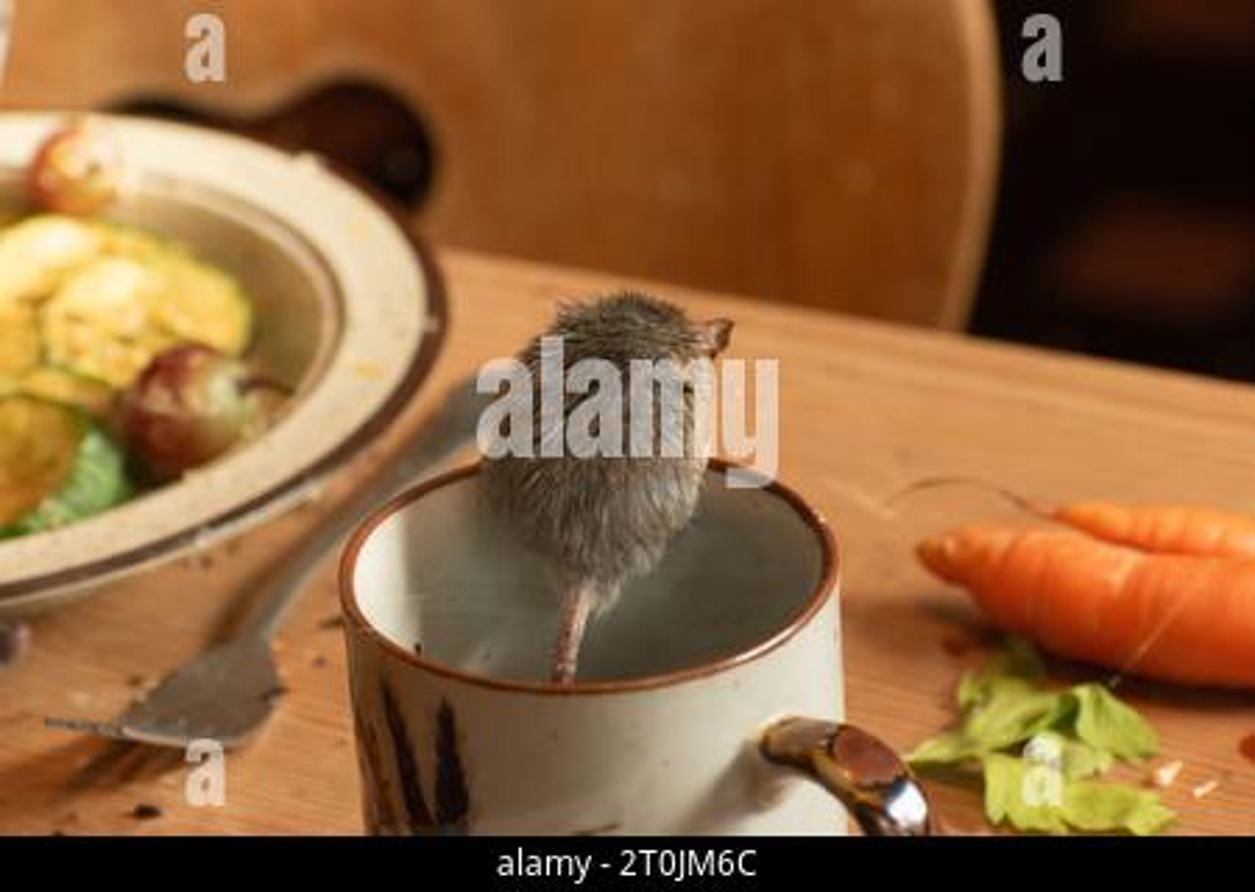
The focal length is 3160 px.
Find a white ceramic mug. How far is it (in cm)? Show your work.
Position in the image: (631, 698)
Endpoints: (352, 653), (904, 770)
Size in pixels = √((904 - 352)² + (770 - 653)²) = 564 px
True size ≈ 9.6 cm
Distance from the camera = focal length · true size / size in pixels = 3160 · 9.6 / 564 = 53.8 cm
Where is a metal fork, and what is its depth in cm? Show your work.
Position in the image: (246, 659)
Endpoints: (151, 742), (475, 391)
Size in pixels = √((475 - 151)² + (742 - 391)²) = 478 px
True size ≈ 10.4 cm
Distance from the camera = focal length · true size / size in pixels = 3160 · 10.4 / 478 = 68.8 cm
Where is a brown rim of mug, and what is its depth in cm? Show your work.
Position in the image: (587, 684)
Endpoints: (341, 600), (826, 600)
Size in pixels = 826 - 341 = 485 px
True size ≈ 8.3 cm
Distance from the camera = focal length · true size / size in pixels = 3160 · 8.3 / 485 = 54.1 cm
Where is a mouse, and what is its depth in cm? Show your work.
Position in the image: (606, 489)
Endpoints: (553, 681), (651, 296)
Size in pixels = √((651 - 553)² + (681 - 296)²) = 397 px
True size ≈ 6.8 cm
Distance from the camera = focal length · true size / size in pixels = 3160 · 6.8 / 397 = 54.1 cm
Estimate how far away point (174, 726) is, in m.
0.673
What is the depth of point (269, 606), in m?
0.719
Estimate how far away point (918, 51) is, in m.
1.002
